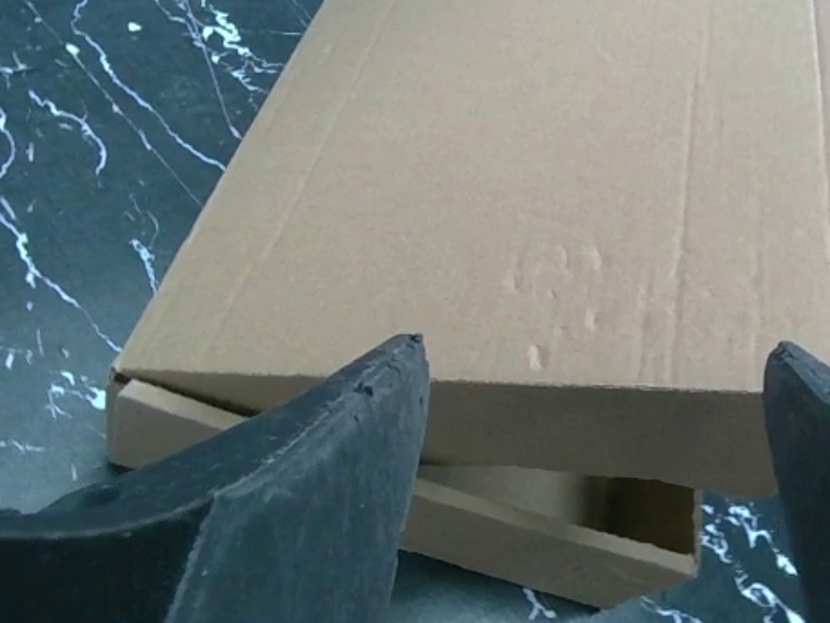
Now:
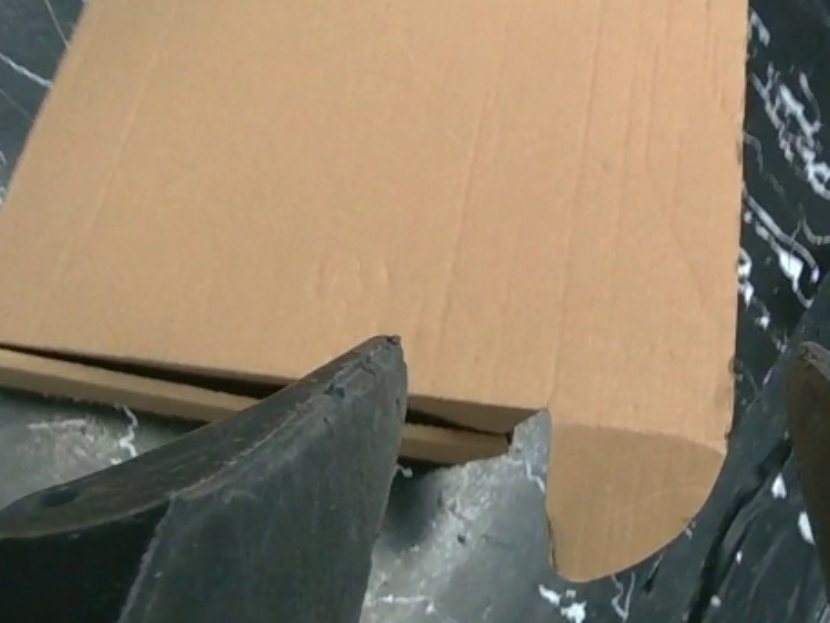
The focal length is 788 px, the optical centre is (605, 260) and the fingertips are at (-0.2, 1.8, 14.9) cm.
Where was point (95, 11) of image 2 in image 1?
[292, 71]
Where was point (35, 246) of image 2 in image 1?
[213, 274]
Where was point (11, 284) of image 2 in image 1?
[185, 313]
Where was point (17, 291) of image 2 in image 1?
[189, 319]
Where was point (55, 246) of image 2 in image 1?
[232, 272]
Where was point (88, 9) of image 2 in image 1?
[285, 71]
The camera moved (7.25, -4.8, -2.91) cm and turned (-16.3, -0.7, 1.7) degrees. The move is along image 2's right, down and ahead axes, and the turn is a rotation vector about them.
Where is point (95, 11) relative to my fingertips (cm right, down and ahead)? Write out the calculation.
Match in image 1: (292, 71)
Lens distortion: small
With the camera's turn undone = (292, 71) rotated by (16.3, 0.7, -1.7) degrees = (257, -178)
Shift in y = -178 - 11 = -189 px
Pixels from centre = -178 - 260 = -438 px
Depth = (focal length * move down - pixels from centre * move ahead) / shift = (788 * (-4.8) - (-438) * (-2.91)) / (-189) = (-3782.4 - 1274.58) / (-189) = -5056.98 / (-189) = 26.8 cm
Right of the camera ≈ -17.6 cm
Down from the camera ≈ -8.5 cm
Offset = (right, down, depth) - fingertips = (-17.6, -8.5, 26.8) - (-0.2, 1.8, 14.9) = (-17.4, -10.3, 11.9) cm
Between the fingers? no
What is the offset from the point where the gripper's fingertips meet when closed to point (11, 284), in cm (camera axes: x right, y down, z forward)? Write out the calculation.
Match in image 1: (185, 313)
Lens distortion: small
With the camera's turn undone = (185, 313) rotated by (16.3, 0.7, -1.7) degrees = (188, 99)
Shift in y = 99 - 284 = -185 px
Pixels from centre = 99 - 260 = -161 px
Depth = (focal length * move down - pixels from centre * move ahead) / shift = (788 * (-4.8) - (-161) * (-2.91)) / (-185) = (-3782.4 - 468.51) / (-185) = -4250.91 / (-185) = 23.0 cm
Right of the camera ≈ -17.6 cm
Down from the camera ≈ 0.7 cm
Offset = (right, down, depth) - fingertips = (-17.6, 0.7, 23.0) - (-0.2, 1.8, 14.9) = (-17.4, -1.1, 8.1) cm
Between the fingers? no
